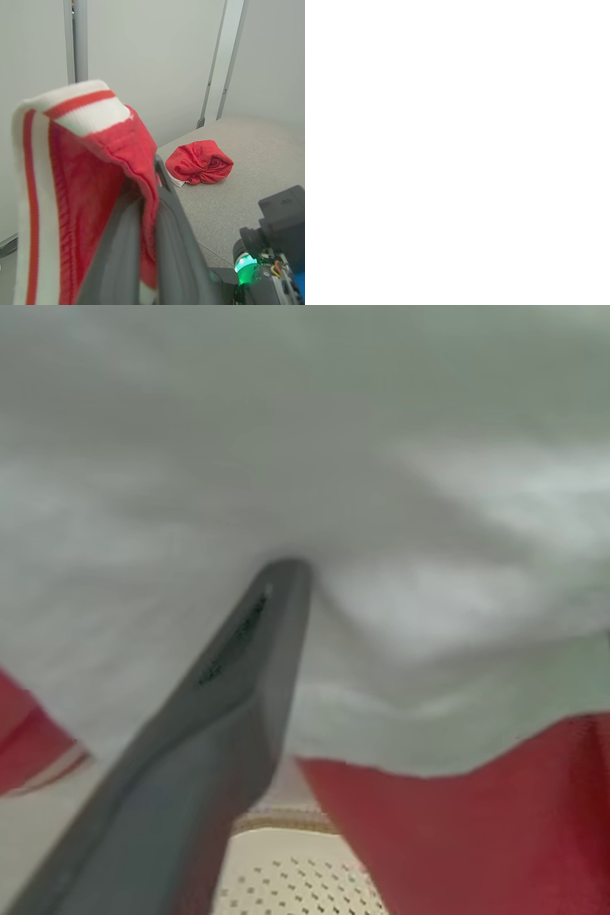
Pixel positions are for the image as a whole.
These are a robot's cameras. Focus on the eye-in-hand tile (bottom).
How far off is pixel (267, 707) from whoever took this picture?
~88 mm
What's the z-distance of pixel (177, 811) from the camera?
~75 mm
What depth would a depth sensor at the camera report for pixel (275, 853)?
~515 mm
